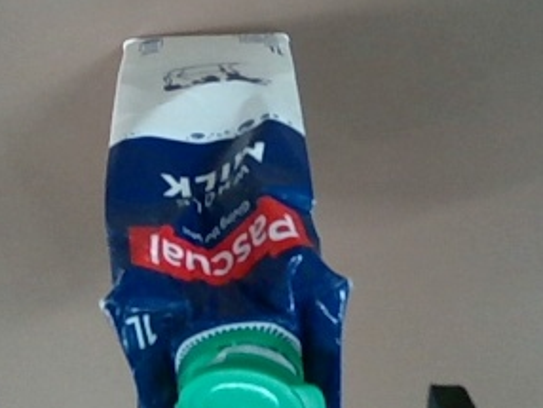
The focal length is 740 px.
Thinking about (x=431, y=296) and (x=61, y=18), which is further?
(x=431, y=296)

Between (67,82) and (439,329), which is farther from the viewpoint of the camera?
(439,329)

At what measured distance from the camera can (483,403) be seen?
1.550ft

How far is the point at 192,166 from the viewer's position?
0.760 ft

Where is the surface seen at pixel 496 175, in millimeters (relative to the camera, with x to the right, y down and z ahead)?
(117, -15, 384)

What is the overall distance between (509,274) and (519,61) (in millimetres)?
129

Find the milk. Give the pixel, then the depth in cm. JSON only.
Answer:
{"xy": [221, 247], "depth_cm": 20.2}

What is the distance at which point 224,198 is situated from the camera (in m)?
0.21

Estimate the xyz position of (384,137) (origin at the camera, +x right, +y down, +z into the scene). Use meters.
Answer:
(0.056, -0.034, 0.365)

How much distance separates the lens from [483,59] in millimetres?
348

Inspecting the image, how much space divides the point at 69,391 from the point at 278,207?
289 mm

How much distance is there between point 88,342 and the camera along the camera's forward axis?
0.42 metres

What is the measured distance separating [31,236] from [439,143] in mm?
213

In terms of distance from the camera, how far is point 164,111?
24.7 cm

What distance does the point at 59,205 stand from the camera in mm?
369

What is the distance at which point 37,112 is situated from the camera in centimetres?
34.2

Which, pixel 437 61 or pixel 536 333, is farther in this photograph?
pixel 536 333

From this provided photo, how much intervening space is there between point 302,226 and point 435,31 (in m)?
0.18
